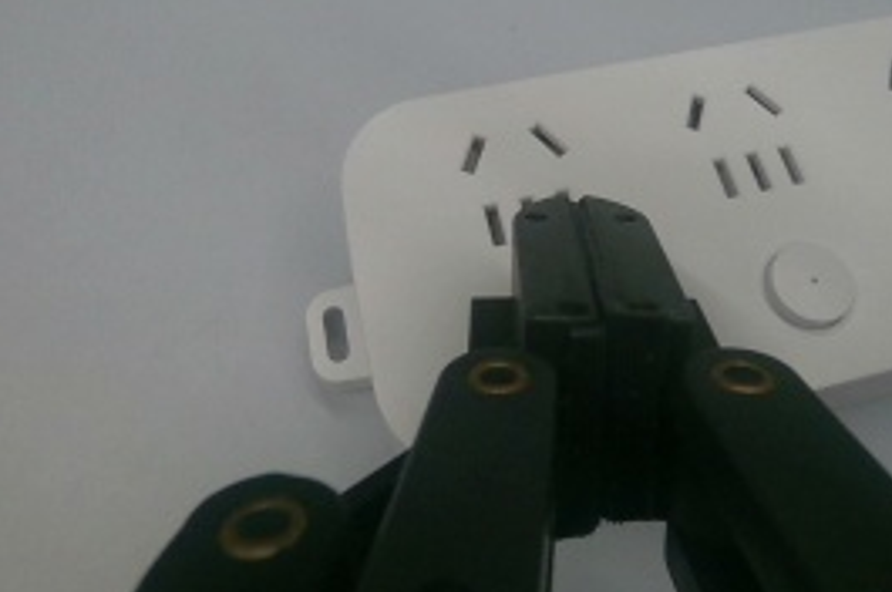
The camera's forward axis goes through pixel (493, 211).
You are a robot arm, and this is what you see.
With the camera at the origin and axes x forward, y left, z up, what are the coordinates of the round button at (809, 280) in mm? (119, -52, -11)
